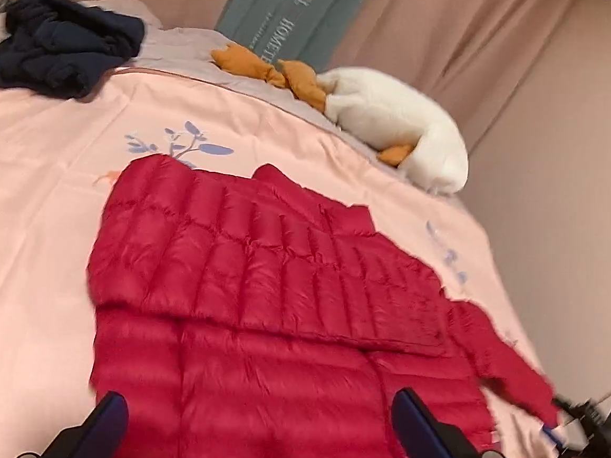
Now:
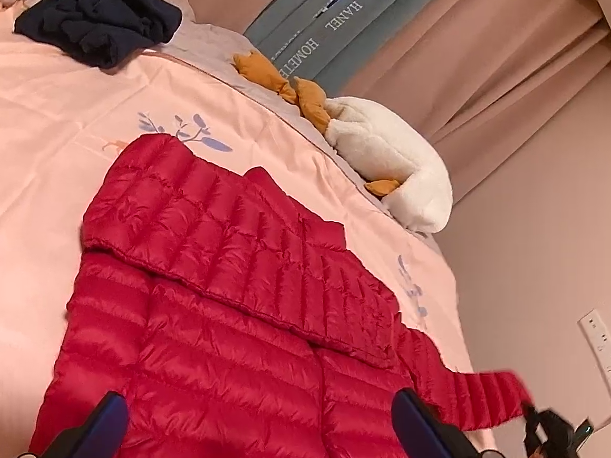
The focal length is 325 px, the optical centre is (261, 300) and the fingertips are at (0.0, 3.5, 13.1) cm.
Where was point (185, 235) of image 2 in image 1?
[203, 265]
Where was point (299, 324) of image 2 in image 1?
[347, 334]
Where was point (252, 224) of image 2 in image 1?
[275, 233]
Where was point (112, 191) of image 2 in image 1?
[112, 234]
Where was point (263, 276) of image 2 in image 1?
[299, 290]
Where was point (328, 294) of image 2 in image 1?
[369, 290]
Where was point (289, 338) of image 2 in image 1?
[339, 350]
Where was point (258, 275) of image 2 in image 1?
[292, 290]
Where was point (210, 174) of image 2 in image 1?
[216, 186]
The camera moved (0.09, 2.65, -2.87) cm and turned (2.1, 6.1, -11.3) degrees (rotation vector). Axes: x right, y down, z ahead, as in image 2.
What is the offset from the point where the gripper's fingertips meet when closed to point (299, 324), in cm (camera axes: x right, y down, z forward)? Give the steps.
Match in image 1: (347, 334)
Lens distortion: small
Corrected for the turn = (347, 334) rotated by (-2.1, -6.1, 11.3) degrees = (302, 358)
Shift in y = 358 - 324 = 34 px
Pixels from centre = 358 - 300 = 58 px
Depth = (focal length * move down - pixels from centre * move ahead) / shift = (325 * 2.65 - 58 * (-2.87)) / 34 = (861.25 - (-166.46)) / 34 = 1027.71 / 34 = 30.2 cm
Right of the camera = (x - centre x) * depth / focal length = (299 - 261) * 30.2 / 325 = 3.5 cm
Down from the camera = (y - centre y) * depth / focal length = (324 - 300) * 30.2 / 325 = 2.2 cm
From the fingertips = (right, down, depth) - fingertips = (3.5, 2.2, 30.2) - (0.0, 3.5, 13.1) = (3.5, -1.3, 17.1) cm
Would the fingertips close on that exact spot? no
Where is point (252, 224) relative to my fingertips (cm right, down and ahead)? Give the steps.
Match in image 1: (275, 233)
Lens distortion: small
Corrected for the turn = (275, 233) rotated by (-2.1, -6.1, 11.3) degrees = (252, 246)
Shift in y = 246 - 224 = 22 px
Pixels from centre = 246 - 300 = -54 px
Depth = (focal length * move down - pixels from centre * move ahead) / shift = (325 * 2.65 - (-54) * (-2.87)) / 22 = (861.25 - 154.98) / 22 = 706.27 / 22 = 32.1 cm
Right of the camera ≈ -0.9 cm
Down from the camera ≈ -7.7 cm
From the fingertips = (right, down, depth) - fingertips = (-0.9, -7.7, 32.1) - (0.0, 3.5, 13.1) = (-0.9, -11.2, 19.0) cm
Would the fingertips close on that exact spot? no
